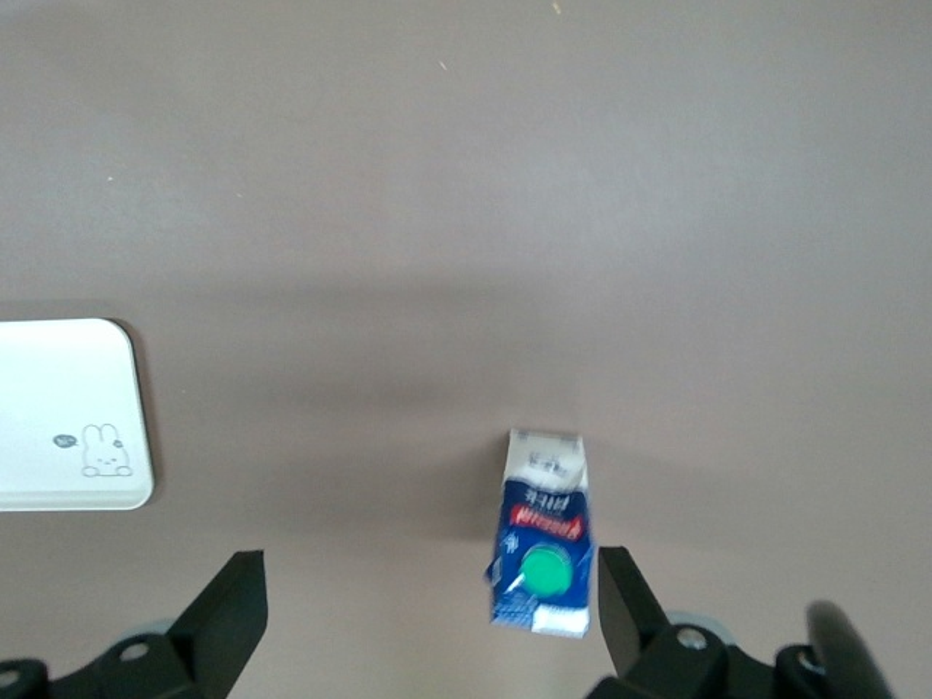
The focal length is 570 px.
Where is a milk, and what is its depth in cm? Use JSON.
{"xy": [548, 533], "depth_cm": 41.8}
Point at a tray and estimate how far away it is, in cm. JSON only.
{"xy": [64, 414], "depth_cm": 62.3}
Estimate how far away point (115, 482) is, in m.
0.635
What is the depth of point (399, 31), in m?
0.526
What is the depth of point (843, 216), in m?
0.526
